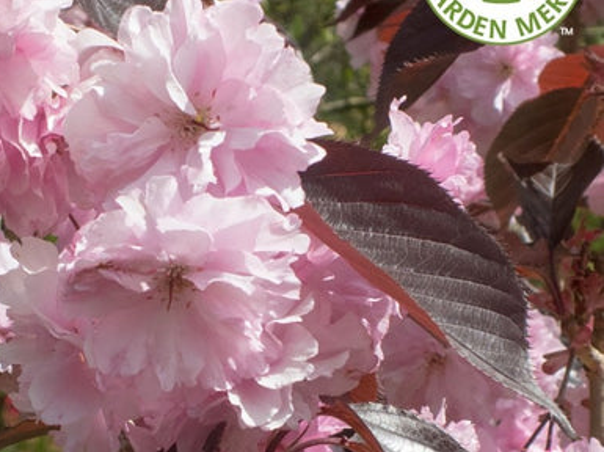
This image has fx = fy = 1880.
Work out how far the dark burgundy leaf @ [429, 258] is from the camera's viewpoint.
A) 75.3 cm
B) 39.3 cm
B)
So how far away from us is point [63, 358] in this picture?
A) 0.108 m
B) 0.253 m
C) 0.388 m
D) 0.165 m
C)
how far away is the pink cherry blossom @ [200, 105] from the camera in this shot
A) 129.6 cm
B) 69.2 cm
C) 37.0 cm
C)
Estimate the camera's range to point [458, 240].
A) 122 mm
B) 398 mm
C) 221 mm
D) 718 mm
B)
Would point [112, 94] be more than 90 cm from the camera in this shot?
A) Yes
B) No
B)
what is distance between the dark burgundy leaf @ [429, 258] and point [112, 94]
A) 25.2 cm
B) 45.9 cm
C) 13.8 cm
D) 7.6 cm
D)
